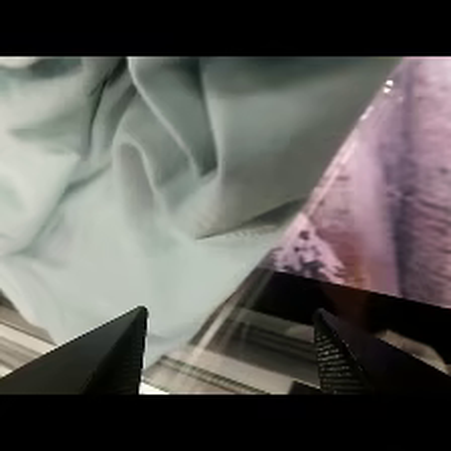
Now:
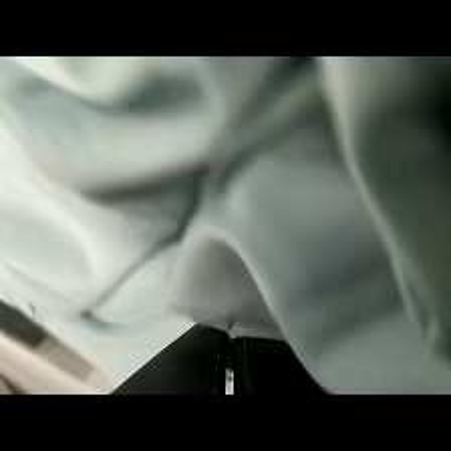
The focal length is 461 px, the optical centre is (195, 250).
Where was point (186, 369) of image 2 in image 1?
on the gripper
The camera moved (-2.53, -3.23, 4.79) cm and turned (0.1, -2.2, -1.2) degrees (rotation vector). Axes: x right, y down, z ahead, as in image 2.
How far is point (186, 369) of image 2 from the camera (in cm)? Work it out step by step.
In image 1: it moves with the camera, so can't triangulate
Depth by eye ≈ 11.2 cm
